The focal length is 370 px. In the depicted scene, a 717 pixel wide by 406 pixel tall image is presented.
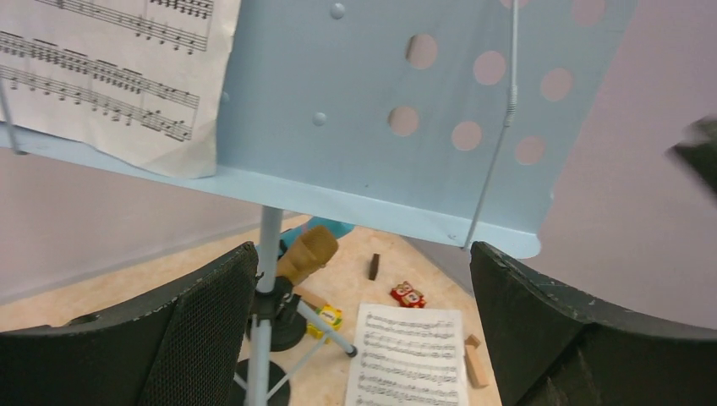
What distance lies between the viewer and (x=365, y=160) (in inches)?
9.75

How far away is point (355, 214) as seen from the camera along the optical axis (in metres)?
0.24

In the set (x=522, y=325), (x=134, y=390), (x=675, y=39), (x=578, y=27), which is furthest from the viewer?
(x=675, y=39)

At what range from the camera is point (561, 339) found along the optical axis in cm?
8.0

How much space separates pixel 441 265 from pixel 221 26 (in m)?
0.82

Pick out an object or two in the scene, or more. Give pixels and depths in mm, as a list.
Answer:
- gold microphone (308, 251): 419 mm
- pale-blue music rack (356, 76): 226 mm

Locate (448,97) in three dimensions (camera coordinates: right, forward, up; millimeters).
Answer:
(53, 228, 66)

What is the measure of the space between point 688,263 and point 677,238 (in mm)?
45

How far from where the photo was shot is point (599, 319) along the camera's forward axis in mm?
72

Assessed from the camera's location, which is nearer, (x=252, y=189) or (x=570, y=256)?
(x=252, y=189)

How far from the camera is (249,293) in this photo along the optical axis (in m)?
0.14

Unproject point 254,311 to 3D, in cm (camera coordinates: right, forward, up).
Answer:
(-11.2, 37.3, -11.1)

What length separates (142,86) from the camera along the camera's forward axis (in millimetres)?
220

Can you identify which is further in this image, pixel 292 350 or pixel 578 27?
pixel 292 350

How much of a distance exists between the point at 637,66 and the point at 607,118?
0.09 metres

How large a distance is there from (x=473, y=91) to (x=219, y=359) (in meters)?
0.20

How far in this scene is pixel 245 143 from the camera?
247 millimetres

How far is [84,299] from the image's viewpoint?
0.63 meters
